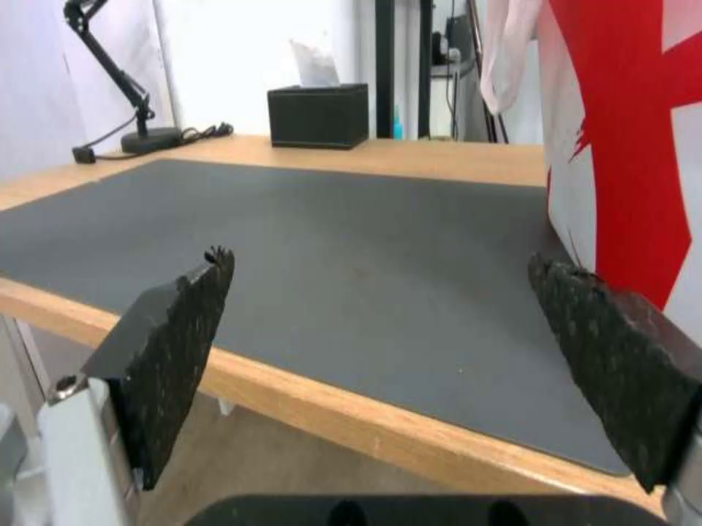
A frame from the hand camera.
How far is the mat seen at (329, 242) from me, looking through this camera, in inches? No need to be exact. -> 17 inches
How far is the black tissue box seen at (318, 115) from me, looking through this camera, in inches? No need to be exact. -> 30 inches
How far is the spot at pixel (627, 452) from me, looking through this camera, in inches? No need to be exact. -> 3 inches
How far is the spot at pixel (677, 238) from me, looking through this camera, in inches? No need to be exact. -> 7 inches
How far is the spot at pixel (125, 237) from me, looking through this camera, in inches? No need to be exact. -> 19 inches
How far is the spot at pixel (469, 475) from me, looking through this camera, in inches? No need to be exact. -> 9 inches
